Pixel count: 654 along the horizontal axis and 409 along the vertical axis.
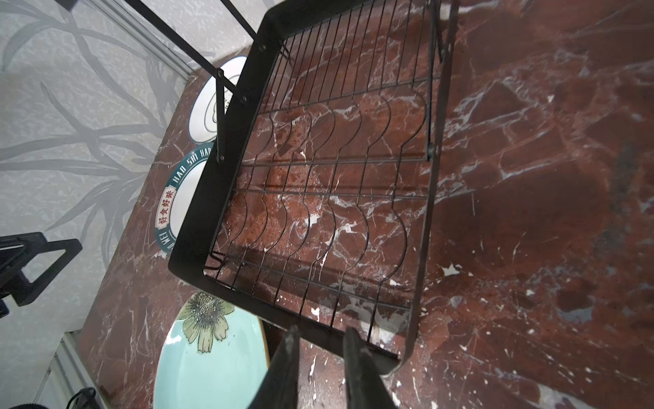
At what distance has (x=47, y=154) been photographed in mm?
516

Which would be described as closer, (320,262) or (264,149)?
(320,262)

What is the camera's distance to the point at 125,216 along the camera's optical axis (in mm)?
638

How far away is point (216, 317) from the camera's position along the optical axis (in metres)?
0.309

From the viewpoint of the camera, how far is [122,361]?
1.320 ft

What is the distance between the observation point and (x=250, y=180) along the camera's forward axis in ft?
1.250

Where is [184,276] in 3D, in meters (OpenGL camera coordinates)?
(-0.162, -0.079, -0.276)

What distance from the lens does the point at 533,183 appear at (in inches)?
7.47

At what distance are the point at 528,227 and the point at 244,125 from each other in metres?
0.361

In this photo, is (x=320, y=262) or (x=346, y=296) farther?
(x=320, y=262)

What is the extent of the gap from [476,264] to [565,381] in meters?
0.079

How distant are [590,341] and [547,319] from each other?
0.070ft

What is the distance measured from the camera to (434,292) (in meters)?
0.200

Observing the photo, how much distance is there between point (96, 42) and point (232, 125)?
1.776ft

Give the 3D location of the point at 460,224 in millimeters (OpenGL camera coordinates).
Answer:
(127, -16, -207)

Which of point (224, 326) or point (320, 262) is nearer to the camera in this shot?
point (320, 262)

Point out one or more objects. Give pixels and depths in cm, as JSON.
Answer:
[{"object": "mint flower plate", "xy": [212, 365], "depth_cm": 28.9}]

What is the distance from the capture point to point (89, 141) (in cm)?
56.9
